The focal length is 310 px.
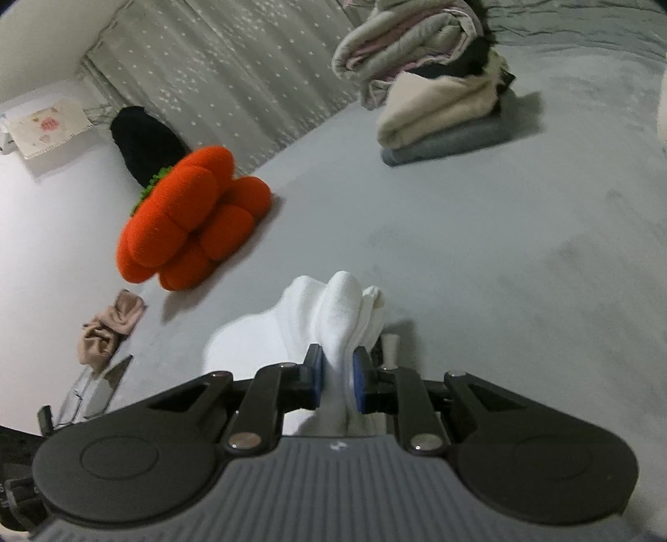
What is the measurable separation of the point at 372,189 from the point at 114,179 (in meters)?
2.602

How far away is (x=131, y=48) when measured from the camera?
170.1 centimetres

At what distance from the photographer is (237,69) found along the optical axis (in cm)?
192.4

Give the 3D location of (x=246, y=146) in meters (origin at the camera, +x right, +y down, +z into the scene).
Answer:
(-0.744, -1.063, 2.329)

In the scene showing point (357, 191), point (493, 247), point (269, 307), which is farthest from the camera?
point (357, 191)

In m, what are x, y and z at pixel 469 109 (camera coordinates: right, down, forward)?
(0.151, -0.190, 0.297)

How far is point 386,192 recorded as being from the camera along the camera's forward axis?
394mm

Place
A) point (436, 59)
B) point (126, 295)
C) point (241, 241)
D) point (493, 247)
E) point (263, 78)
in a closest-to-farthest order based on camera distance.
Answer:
point (493, 247) < point (241, 241) < point (436, 59) < point (126, 295) < point (263, 78)

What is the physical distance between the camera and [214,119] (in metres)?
2.182

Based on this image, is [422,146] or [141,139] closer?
[422,146]

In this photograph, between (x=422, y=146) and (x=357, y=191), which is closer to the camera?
(x=422, y=146)

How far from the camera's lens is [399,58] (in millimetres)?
773

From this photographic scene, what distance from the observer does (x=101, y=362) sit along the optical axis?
0.730 m

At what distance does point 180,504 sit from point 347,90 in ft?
8.067

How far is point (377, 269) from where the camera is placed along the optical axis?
0.942ft

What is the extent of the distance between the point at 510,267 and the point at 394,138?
278 mm

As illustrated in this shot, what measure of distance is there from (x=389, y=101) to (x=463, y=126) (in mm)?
138

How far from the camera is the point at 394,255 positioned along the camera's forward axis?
287 mm

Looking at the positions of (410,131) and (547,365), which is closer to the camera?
(547,365)

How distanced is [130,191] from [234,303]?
98.19 inches

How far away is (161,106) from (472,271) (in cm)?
284.8

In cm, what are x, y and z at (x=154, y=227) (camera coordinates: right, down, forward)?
(-34.0, -9.0, 50.4)

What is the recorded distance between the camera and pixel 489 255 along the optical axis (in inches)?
8.31
